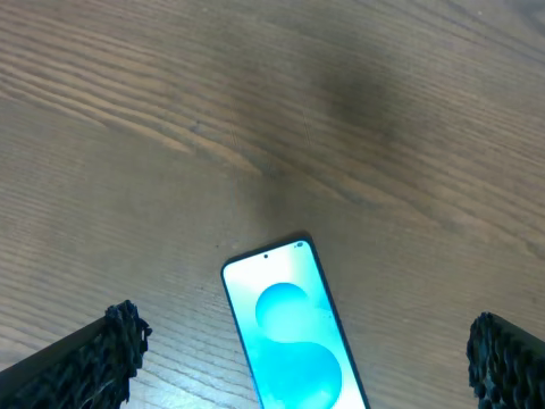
The distance separating the surface at 512,161 and the surface at 124,61 is roughly 36 centimeters.
The straight-line distance between the surface at 476,77 and the surface at 257,82 is 21 centimeters.
Seen from the camera, the surface at 124,61 lies at a depth of 33 centimeters.
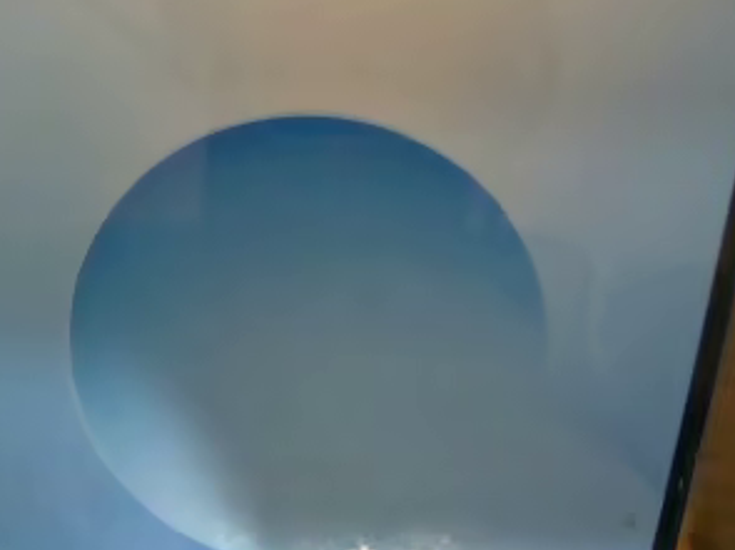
The distance separating the surface at 651,287 and the surface at 21,491 is roughly 6 centimeters.
The straight-line distance between the surface at 252,262 and the surface at 180,429 is 2 centimeters.
Seen from the camera, the surface at 21,491 lies at a depth of 8 centimeters.
